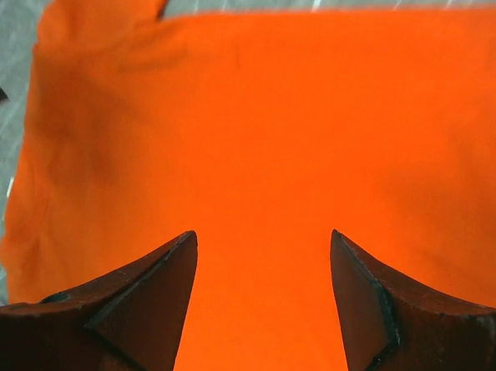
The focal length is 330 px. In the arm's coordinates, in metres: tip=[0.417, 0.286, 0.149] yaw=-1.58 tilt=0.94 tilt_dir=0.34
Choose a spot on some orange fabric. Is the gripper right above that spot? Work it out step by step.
Orange fabric: at (260, 132)
Going straight down, the gripper lands at: (336, 219)
Offset right in the image ≈ -0.069 m
Offset up in the image ≈ 0.075 m
Image right, in the arm's axes = (cos(yaw), sin(yaw)) = (cos(-1.58), sin(-1.58)) = (-0.009, -1.000)
Image up, in the arm's axes = (-sin(yaw), cos(yaw)) = (1.000, -0.009)
Move = offset right · image right + offset up · image up = -0.069 · (-0.009, -1.000) + 0.075 · (1.000, -0.009) = (0.076, 0.068) m
Target = tip + move = (0.417, 0.286) + (0.076, 0.068) = (0.493, 0.354) m
Distance to move = √(0.076² + 0.068²) = 0.102 m
Lined up (within 0.02 m)? 0.102 ≥ 0.02, so no
